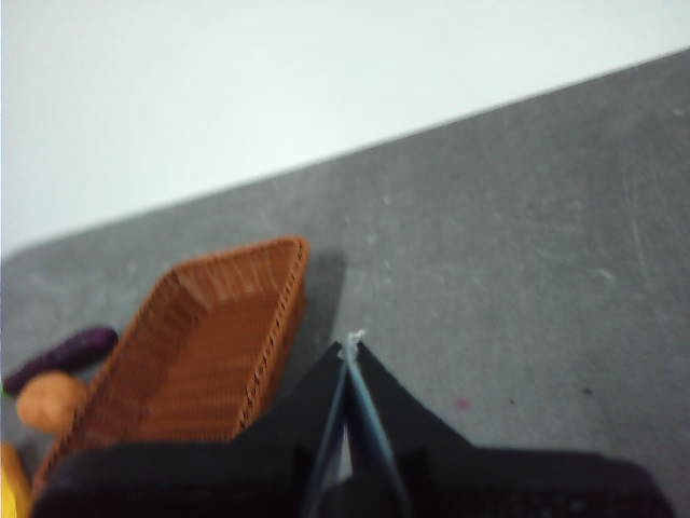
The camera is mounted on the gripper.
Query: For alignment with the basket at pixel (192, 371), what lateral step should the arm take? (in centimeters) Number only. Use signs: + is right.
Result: -17.0
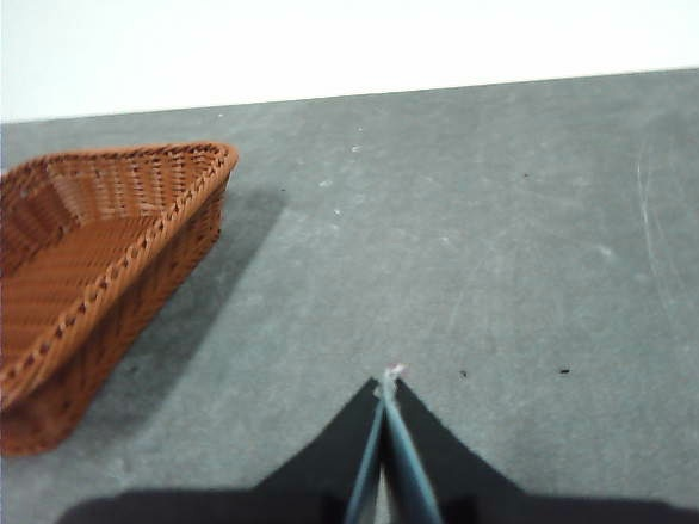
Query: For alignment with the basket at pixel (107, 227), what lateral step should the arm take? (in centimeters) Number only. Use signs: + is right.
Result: -24.7
